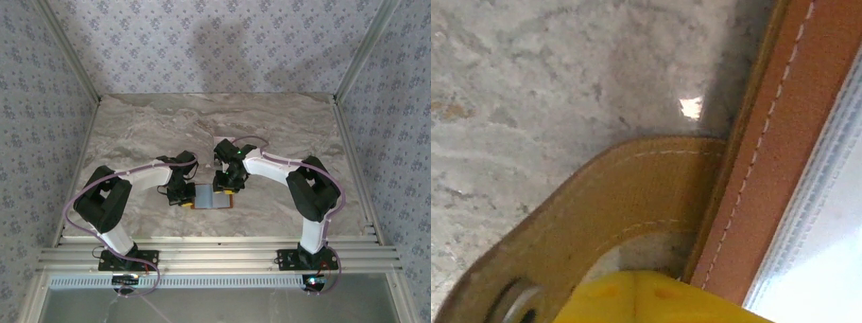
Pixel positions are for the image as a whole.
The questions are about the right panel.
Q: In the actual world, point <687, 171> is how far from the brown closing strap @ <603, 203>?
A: 1.6 cm
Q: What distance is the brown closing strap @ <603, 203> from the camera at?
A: 6.7 cm
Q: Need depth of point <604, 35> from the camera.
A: 5.8 cm
